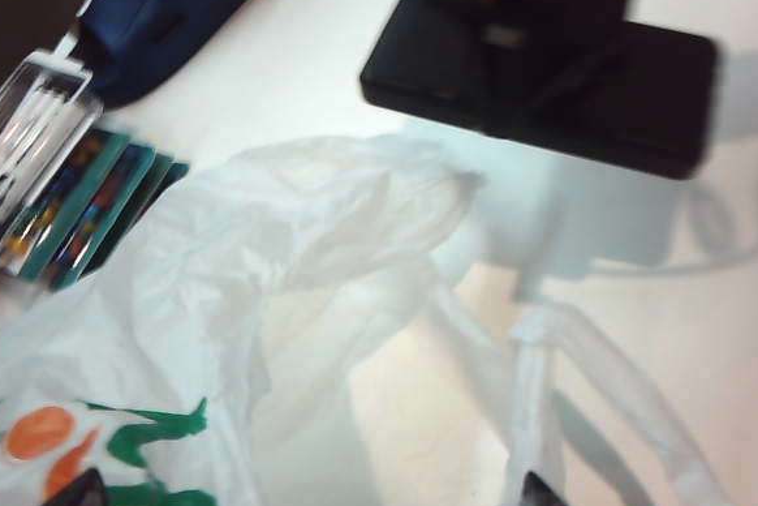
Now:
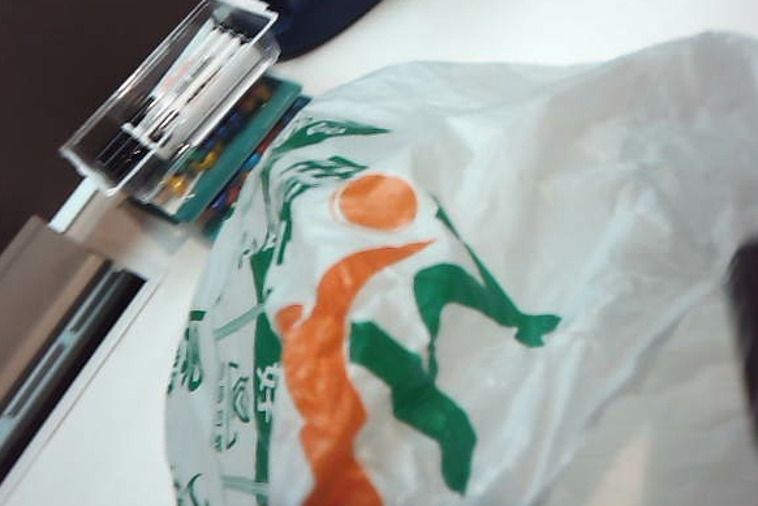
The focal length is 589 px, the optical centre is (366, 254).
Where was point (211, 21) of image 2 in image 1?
[34, 82]
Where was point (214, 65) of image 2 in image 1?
[39, 125]
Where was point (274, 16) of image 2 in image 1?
[88, 75]
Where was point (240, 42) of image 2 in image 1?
[63, 100]
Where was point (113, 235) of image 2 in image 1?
out of view
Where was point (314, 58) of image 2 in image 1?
[148, 102]
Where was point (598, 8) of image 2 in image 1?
hidden
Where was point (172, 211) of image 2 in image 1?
[16, 271]
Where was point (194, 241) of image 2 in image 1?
[46, 295]
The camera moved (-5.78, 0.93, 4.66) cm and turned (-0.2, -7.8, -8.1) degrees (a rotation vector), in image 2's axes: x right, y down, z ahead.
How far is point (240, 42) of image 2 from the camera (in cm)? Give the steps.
Same point in image 1: (63, 100)
Lens distortion: small
With the camera's turn undone = (63, 100) rotated by (0.2, 7.8, 8.1) degrees = (181, 73)
Parallax in x = 181 - 240 = -59 px
Pixels from centre = 181 - 366 = -185 px
Depth = (focal length × move right - pixels from centre × move ahead) / parallax = (589 × (-5.78) - (-185) × 4.66) / (-59) = (-3404.42 - (-862.1)) / (-59) = -2542.32 / (-59) = 43.1 cm
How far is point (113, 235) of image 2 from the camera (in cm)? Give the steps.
Same point in image 1: out of view, so can't triangulate
Depth ≈ 51.3 cm
